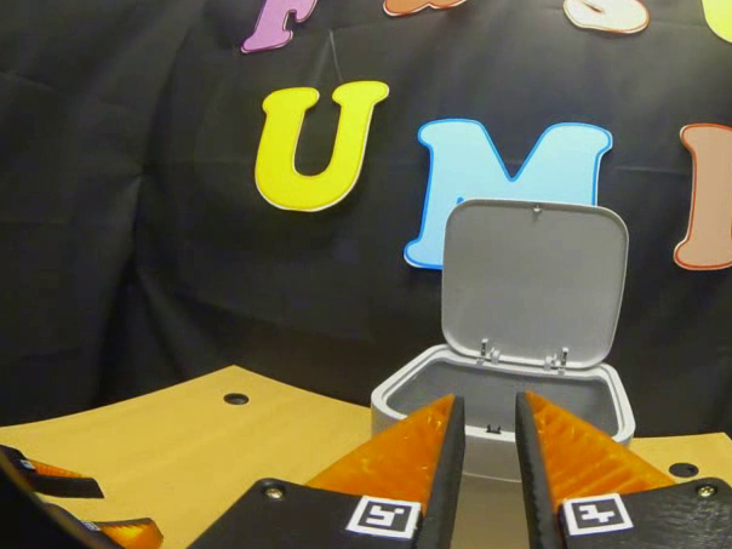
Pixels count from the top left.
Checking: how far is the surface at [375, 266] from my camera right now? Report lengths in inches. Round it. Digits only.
28
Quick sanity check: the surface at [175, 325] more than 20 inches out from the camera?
Yes
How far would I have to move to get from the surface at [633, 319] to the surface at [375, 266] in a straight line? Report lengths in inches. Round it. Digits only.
19
